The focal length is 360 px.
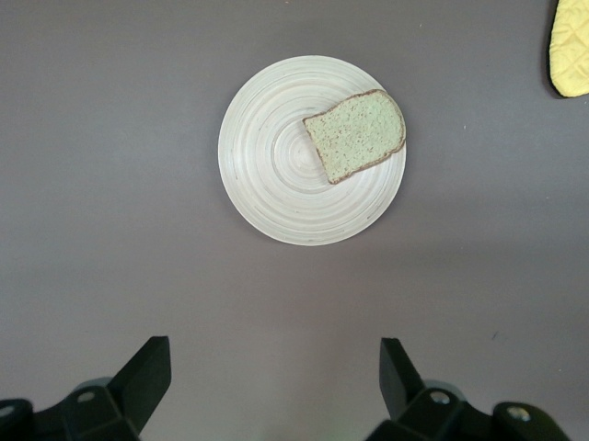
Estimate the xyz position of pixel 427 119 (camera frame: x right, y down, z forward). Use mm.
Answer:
(218, -176, 597)

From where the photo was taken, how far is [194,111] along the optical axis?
611mm

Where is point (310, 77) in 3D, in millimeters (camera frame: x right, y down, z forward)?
(21, -234, 565)

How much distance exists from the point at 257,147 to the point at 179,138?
5.57 inches

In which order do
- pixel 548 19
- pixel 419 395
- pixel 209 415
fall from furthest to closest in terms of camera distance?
pixel 209 415 > pixel 548 19 > pixel 419 395

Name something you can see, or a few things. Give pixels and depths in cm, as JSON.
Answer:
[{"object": "plate", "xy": [277, 175], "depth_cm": 61.0}, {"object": "bread", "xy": [356, 135], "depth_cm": 56.3}, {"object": "table", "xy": [277, 368], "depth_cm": 67.5}]

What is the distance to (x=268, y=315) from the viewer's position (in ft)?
2.165

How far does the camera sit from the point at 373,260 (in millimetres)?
638

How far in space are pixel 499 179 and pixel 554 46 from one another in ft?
0.714

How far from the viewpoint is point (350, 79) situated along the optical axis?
0.559m

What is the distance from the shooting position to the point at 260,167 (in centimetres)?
60.5

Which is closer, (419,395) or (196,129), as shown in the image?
(419,395)

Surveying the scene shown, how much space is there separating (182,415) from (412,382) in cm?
71.9

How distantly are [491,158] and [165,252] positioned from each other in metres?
0.595

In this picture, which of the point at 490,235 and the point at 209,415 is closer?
the point at 490,235

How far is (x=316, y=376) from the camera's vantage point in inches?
26.52

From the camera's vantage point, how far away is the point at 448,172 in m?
0.608

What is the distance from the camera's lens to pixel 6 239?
0.658 m
